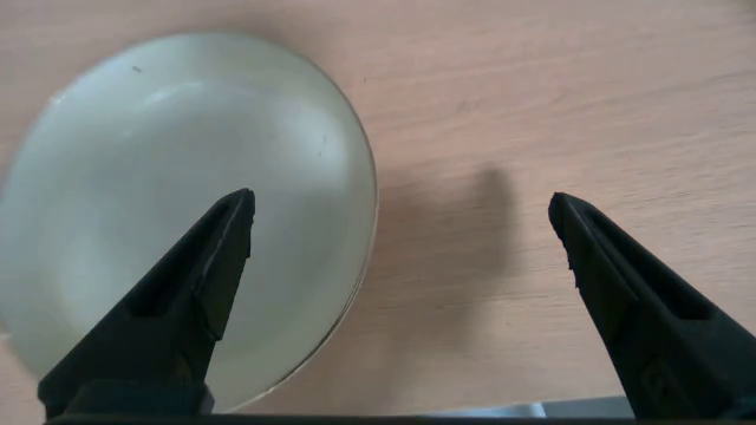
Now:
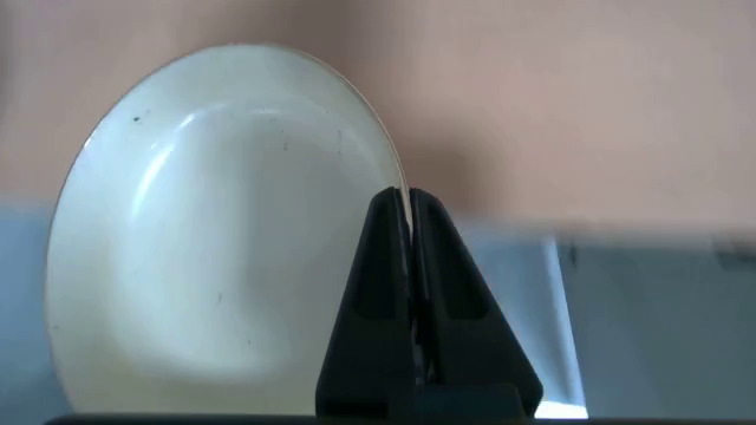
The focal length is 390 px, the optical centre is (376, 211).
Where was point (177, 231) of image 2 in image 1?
out of view
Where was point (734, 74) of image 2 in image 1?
[688, 207]
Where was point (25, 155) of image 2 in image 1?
out of view
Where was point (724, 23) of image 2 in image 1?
[663, 154]
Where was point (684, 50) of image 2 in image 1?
[635, 184]
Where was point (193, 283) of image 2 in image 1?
out of view
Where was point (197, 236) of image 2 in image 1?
out of view
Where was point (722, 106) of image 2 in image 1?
[688, 242]
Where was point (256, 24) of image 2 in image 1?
[159, 187]
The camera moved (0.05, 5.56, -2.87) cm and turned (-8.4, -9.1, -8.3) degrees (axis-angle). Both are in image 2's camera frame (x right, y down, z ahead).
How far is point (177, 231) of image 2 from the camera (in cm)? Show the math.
Match in image 1: out of view, so can't triangulate
Depth ≈ 17.3 cm
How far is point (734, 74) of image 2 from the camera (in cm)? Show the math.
Match in image 1: (688, 207)
Lens distortion: small
Corrected for the turn = (688, 207) rotated by (8.4, 9.1, 8.3) degrees = (808, 202)
Disparity in y = 202 − 74 = 128 px
Pixels from centre = 202 − 211 = -9 px
Depth = (focal length × move down − pixels from centre × move ahead) ÷ disparity = (390 × 5.56 − (-9) × (-2.87)) ÷ 128 = (2168.4 − 25.83) ÷ 128 = 2142.57 ÷ 128 = 16.7 cm
